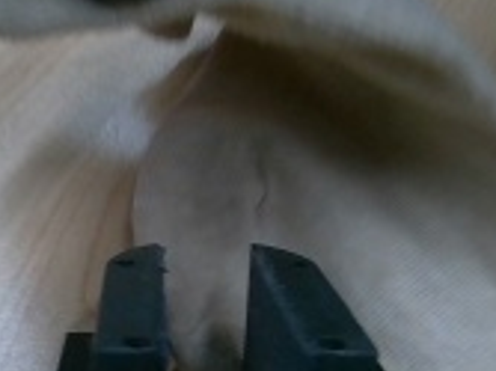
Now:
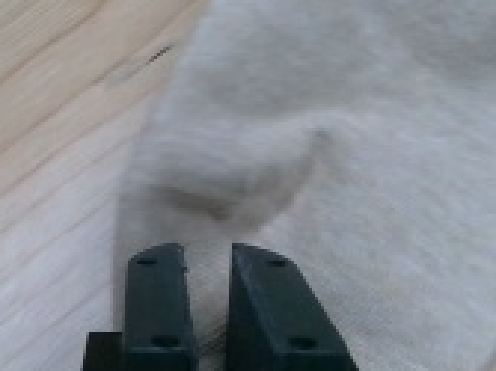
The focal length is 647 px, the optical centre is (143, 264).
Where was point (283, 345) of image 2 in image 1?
on the gripper
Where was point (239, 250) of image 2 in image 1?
on the gripper
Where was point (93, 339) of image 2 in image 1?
on the gripper
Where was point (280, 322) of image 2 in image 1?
on the gripper
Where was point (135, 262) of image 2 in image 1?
on the gripper
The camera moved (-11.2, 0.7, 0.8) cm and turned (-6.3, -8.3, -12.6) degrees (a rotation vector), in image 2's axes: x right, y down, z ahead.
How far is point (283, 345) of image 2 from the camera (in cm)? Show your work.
Same point in image 1: it moves with the camera, so can't triangulate
Estimated depth ≈ 7.3 cm
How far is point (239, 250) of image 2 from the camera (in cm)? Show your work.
Same point in image 1: it moves with the camera, so can't triangulate
Estimated depth ≈ 9.6 cm
